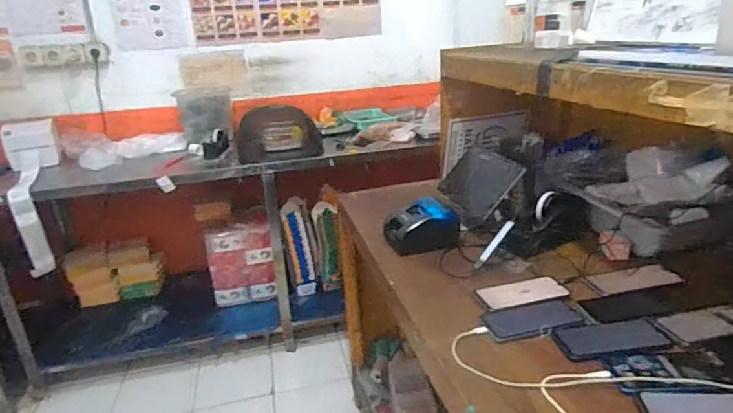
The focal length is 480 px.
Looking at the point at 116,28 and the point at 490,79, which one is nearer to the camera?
the point at 490,79

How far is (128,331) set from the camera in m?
2.08

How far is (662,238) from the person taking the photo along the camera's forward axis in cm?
98.8

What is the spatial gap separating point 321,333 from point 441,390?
58.48 inches

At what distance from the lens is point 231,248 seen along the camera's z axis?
6.954ft

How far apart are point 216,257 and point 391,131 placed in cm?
94.3

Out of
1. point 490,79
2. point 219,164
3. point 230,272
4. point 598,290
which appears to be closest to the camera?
point 598,290

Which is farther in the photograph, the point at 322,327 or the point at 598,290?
the point at 322,327

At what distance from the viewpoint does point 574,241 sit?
1053 mm

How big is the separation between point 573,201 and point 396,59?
1.55 m

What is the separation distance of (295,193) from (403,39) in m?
0.95

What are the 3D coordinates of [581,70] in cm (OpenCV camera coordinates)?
(38.1, -24.0, 85.1)

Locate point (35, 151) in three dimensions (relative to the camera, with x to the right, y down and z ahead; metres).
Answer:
(-1.291, -0.213, 1.873)

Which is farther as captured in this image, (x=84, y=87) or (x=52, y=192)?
(x=84, y=87)

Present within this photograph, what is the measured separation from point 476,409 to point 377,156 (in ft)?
5.30

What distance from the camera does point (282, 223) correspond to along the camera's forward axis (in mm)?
2098

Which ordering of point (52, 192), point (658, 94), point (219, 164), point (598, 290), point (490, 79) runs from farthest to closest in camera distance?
point (219, 164) → point (52, 192) → point (490, 79) → point (598, 290) → point (658, 94)

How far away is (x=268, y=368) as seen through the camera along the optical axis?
6.615 feet

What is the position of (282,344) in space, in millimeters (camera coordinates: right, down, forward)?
(-366, 600, 2095)

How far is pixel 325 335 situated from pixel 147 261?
940mm

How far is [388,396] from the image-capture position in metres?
1.55

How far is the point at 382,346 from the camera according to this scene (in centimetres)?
167.0

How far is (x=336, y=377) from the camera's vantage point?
6.360 feet
